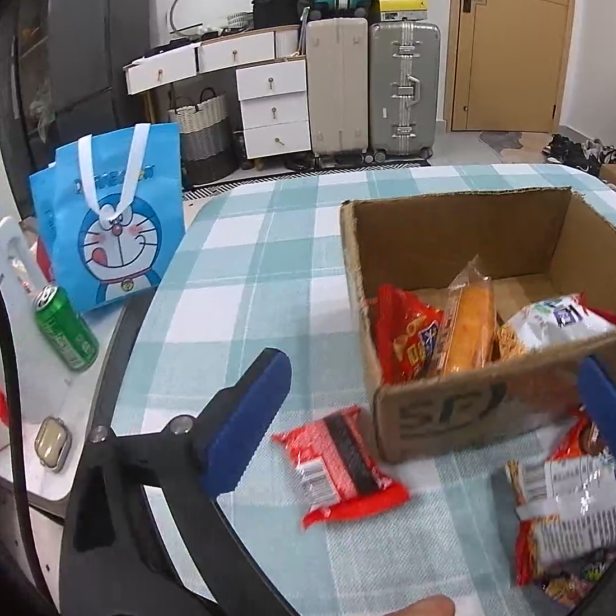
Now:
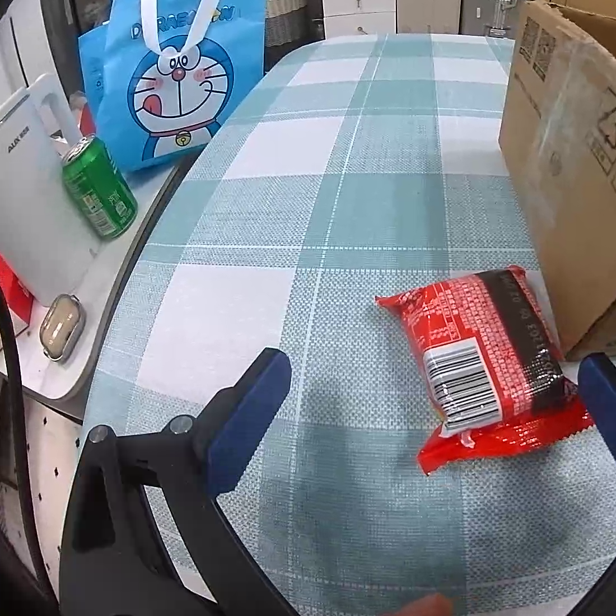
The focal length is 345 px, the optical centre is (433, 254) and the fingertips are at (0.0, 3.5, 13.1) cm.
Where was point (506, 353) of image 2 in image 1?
[338, 464]
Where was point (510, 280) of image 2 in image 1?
[341, 421]
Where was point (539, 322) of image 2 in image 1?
[358, 444]
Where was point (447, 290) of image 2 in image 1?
[305, 430]
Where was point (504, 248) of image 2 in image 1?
[352, 389]
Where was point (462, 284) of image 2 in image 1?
[313, 426]
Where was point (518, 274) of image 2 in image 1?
[352, 413]
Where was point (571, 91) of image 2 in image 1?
[354, 296]
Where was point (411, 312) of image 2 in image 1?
[288, 443]
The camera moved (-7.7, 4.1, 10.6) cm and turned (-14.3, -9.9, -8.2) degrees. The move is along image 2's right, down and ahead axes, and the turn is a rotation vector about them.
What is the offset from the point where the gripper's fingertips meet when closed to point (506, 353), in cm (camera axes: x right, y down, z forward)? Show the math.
In image 1: (338, 464)
Lens distortion: too large to triangulate
Depth ≈ 13.1 cm
Right of the camera ≈ 2.9 cm
Down from the camera ≈ 3.9 cm
From the fingertips = (right, down, depth) − fingertips = (2.9, 3.9, 13.1) − (0.0, 3.5, 13.1) = (2.9, 0.4, 0.0) cm
Is that point where the fingertips would close? maybe
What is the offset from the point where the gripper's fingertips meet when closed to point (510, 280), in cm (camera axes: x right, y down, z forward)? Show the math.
In image 1: (341, 421)
Lens distortion: too large to triangulate
Depth ≈ 15.6 cm
Right of the camera = (x − centre x) × depth / focal length = (510 − 433) × 15.6 / 345 = 3.5 cm
Down from the camera = (y − centre y) × depth / focal length = (280 − 254) × 15.6 / 345 = 1.2 cm
From the fingertips = (right, down, depth) − fingertips = (3.5, 1.2, 15.6) − (0.0, 3.5, 13.1) = (3.5, -2.3, 2.5) cm
Is that point where the fingertips would close? no
